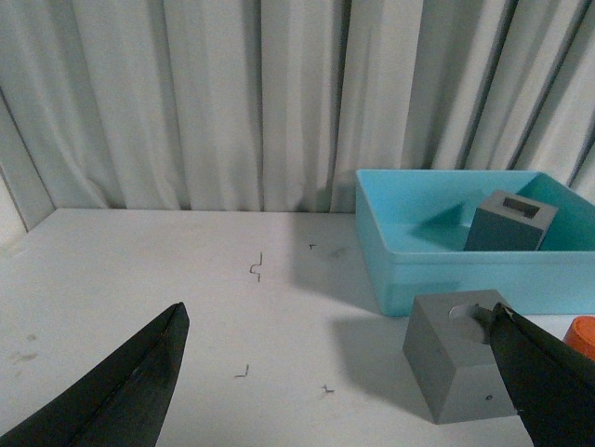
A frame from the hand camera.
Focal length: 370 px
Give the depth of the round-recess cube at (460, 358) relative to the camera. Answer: 0.306 m, roughly.
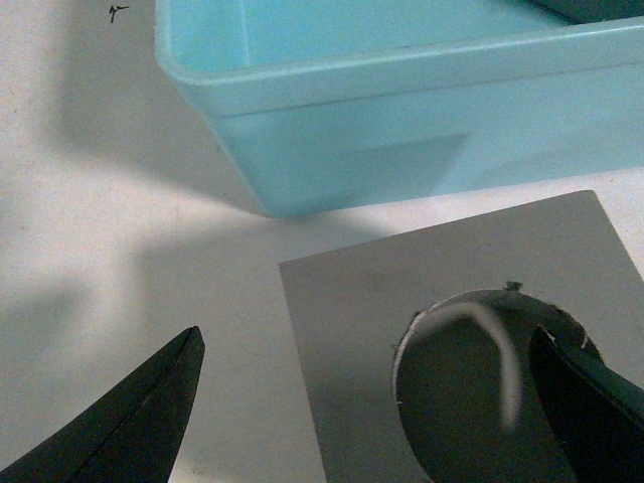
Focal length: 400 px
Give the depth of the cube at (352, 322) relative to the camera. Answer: 0.098 m, roughly.
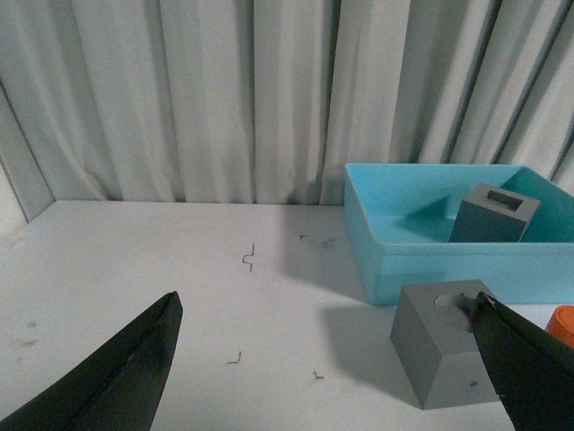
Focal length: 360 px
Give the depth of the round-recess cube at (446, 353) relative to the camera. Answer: 0.299 m, roughly.
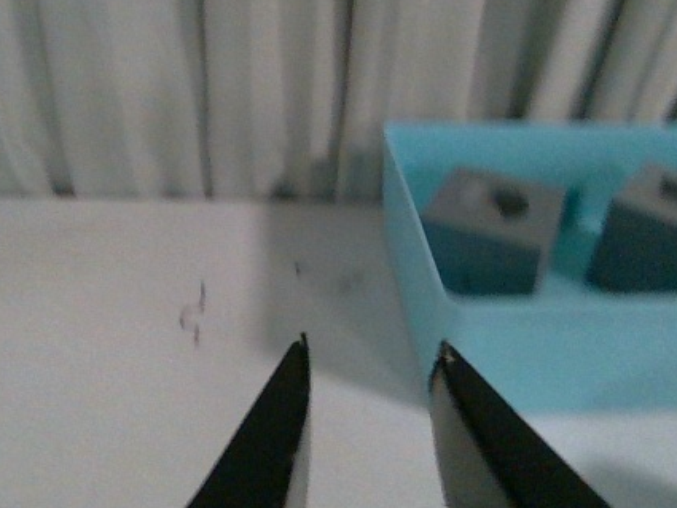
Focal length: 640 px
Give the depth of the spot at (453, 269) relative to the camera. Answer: 0.465 m, roughly.
